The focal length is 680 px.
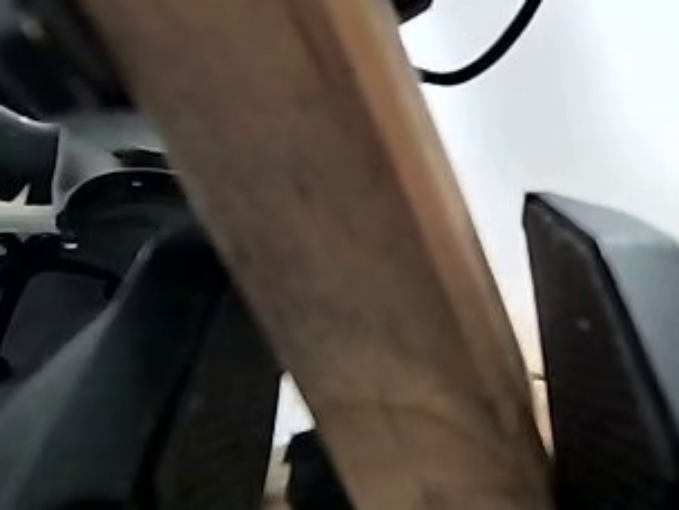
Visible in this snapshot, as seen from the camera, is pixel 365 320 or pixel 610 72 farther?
pixel 610 72

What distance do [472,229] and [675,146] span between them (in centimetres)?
41.0

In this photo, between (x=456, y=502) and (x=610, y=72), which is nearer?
(x=456, y=502)

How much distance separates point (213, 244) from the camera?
7.9 centimetres

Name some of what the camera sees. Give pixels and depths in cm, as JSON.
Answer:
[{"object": "leg", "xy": [327, 227], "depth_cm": 6.9}]

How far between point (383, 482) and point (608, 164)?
408 mm

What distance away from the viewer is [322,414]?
0.079m

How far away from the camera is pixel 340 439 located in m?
0.080

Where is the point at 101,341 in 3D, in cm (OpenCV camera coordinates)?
(-2.3, 0.8, 6.9)

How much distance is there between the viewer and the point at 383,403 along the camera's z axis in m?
0.077

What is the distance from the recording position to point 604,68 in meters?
0.522

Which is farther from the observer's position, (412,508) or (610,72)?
(610,72)

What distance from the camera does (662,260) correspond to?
0.069 m

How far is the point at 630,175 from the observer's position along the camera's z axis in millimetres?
424

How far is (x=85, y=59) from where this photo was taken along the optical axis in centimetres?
6.7

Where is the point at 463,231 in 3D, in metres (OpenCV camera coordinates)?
(0.013, -0.003, 0.072)

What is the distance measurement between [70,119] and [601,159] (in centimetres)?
43.2
